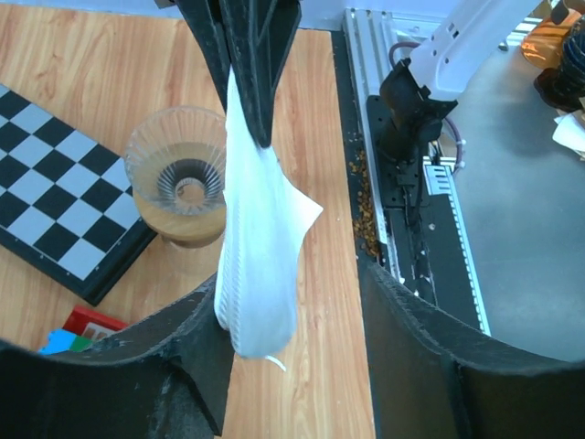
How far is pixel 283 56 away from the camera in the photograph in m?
0.185

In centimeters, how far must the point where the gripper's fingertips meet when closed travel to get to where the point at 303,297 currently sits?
34.7

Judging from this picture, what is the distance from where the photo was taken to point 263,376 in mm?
444

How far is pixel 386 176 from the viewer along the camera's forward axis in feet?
1.883

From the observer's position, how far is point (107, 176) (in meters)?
0.486

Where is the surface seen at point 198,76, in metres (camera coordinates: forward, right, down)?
(0.619, -0.145, -0.222)

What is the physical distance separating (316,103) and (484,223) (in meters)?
0.312

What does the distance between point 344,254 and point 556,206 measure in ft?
1.158

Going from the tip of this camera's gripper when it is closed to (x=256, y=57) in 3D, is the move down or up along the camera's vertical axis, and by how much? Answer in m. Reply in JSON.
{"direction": "up", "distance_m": 0.081}

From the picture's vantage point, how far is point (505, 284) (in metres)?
0.524

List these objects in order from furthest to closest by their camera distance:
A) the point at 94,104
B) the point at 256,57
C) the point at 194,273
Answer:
the point at 94,104
the point at 194,273
the point at 256,57

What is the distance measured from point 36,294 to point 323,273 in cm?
33.4

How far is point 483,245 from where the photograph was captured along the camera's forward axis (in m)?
0.547

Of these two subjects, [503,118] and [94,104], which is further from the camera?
[503,118]

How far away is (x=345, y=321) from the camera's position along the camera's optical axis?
0.482 m

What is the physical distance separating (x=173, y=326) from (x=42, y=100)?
24.06 inches

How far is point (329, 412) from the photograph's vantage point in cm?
43.5

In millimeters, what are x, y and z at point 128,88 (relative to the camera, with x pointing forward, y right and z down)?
(593, -242, -194)

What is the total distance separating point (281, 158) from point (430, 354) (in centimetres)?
51.5

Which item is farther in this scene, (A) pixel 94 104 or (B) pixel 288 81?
(B) pixel 288 81

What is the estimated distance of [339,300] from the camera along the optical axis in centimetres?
49.2

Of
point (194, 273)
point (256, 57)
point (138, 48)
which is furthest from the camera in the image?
point (138, 48)

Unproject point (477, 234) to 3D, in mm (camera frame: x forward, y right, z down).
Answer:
(554, 265, 22)

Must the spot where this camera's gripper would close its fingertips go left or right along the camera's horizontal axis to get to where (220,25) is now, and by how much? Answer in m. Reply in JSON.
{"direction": "left", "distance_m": 0.031}

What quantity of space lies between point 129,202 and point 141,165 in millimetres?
159

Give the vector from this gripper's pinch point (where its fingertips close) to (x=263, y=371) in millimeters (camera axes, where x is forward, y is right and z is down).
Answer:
(297, -36, 154)

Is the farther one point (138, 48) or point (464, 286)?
point (138, 48)
